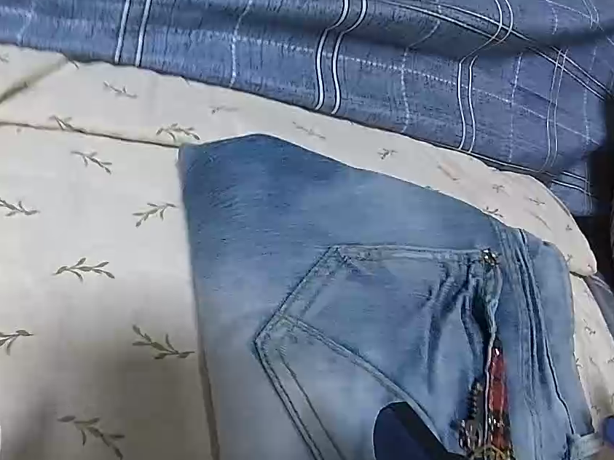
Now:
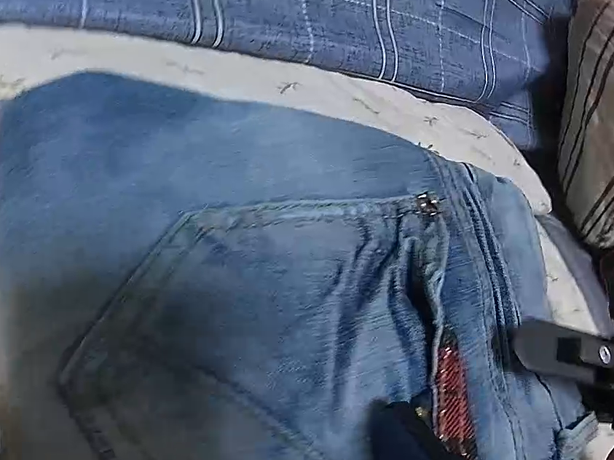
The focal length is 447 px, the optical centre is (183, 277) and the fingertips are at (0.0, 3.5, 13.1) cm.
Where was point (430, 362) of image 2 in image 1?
[486, 357]
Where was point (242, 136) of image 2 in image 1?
[366, 197]
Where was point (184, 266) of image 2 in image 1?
[333, 280]
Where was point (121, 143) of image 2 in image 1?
[286, 193]
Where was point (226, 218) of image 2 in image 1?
[359, 252]
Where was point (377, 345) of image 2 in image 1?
[454, 340]
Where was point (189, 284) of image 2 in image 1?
[336, 291]
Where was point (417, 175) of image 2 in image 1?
[483, 235]
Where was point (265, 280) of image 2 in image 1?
[383, 293]
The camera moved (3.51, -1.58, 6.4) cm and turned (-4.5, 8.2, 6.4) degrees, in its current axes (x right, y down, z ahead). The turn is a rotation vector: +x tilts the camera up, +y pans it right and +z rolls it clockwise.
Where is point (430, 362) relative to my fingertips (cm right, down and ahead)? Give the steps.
In image 1: (486, 357)
Lens distortion: noticeable, but triangulation still works here
Corrected for the turn = (486, 357) rotated by (4.5, -8.2, -6.4) degrees = (403, 289)
Parallax in y = 289 - 362 = -73 px
Pixels from centre = 289 - 277 = 12 px
Depth = (focal length · move down - pixels from centre · move ahead) / parallax = (447 · (-1.58) - 12 · 6.4) / (-73) = (-706.26 - 76.8) / (-73) = -783.06 / (-73) = 10.7 cm
Right of the camera ≈ 6.7 cm
Down from the camera ≈ 2.3 cm
From the fingertips = (right, down, depth) - fingertips = (6.7, 2.3, 10.7) - (0.0, 3.5, 13.1) = (6.7, -1.2, -2.4) cm
If I closed now, would that point be between the fingertips? no
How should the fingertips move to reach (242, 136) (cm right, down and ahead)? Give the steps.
In image 1: (366, 197)
Lens distortion: too large to triangulate
Depth ≈ 14.4 cm
Right of the camera ≈ 2.0 cm
Down from the camera ≈ -4.8 cm
From the fingertips = (right, down, depth) - fingertips = (2.0, -4.8, 14.4) - (0.0, 3.5, 13.1) = (2.0, -8.3, 1.3) cm
If I closed now, would that point be between the fingertips? no
